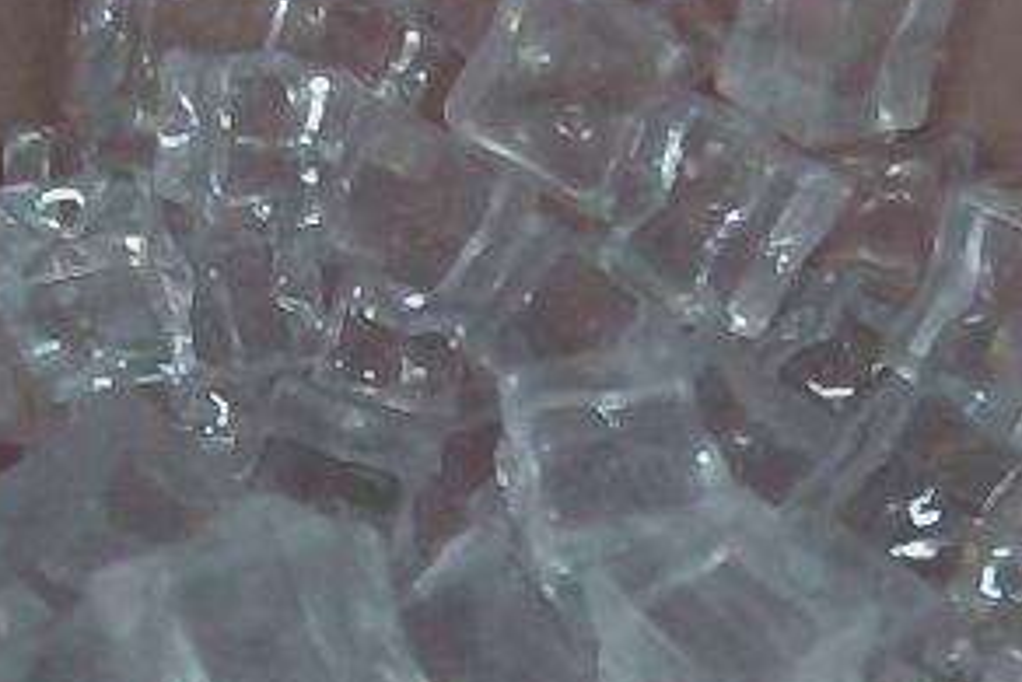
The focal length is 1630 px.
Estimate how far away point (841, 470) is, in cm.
19.3
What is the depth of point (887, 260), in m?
0.21
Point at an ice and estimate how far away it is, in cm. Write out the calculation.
Position in the image: (845, 15)
Edges: (740, 3), (941, 50)
Size in pixels = sqrt((941 - 740)^2 + (50 - 3)^2) = 206 px
Physical size ≈ 2.7 cm
Distance from the camera = focal length * physical size / size in pixels = 1630 * 2.7 / 206 = 21.4 cm
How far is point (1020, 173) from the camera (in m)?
0.21
